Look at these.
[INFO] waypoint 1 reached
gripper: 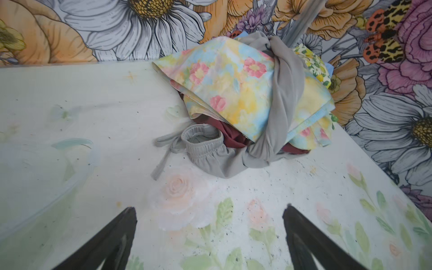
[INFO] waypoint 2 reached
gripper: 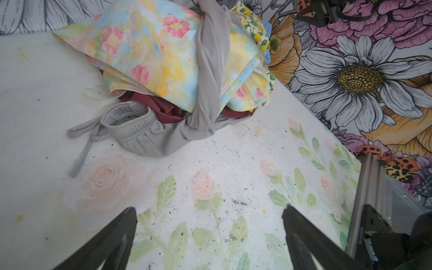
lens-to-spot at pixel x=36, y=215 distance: 7.3 in
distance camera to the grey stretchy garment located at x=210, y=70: 9.1 in
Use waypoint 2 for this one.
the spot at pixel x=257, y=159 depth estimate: 13.5 in
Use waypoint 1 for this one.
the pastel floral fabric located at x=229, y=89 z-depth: 11.3 in
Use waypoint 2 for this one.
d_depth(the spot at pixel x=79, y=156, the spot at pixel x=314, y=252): 6.3 in
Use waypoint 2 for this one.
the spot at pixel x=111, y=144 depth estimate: 9.9 in
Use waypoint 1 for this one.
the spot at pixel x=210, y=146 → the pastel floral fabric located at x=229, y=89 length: 4.2 in
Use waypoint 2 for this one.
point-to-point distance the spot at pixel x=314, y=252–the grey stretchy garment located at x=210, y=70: 8.6 in
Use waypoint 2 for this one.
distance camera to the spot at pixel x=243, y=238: 9.9 in
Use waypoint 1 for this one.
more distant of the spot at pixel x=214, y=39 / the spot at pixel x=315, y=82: the spot at pixel x=214, y=39
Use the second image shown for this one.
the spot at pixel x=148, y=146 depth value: 9.9 in
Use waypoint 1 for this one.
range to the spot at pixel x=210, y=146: 10.7 in
